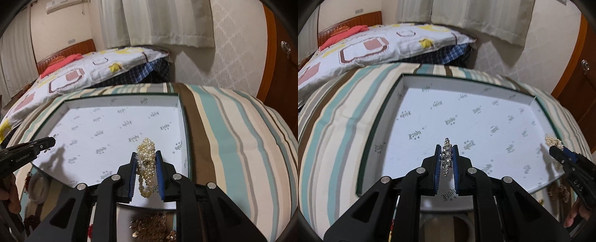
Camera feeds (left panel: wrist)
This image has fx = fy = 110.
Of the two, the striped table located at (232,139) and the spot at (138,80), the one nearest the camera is the striped table located at (232,139).
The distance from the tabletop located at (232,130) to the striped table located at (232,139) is 0.03 m.
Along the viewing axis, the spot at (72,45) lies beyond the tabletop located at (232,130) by 1.44 m.
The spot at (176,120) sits 0.22 m from the camera.
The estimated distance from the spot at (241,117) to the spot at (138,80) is 0.69 m.
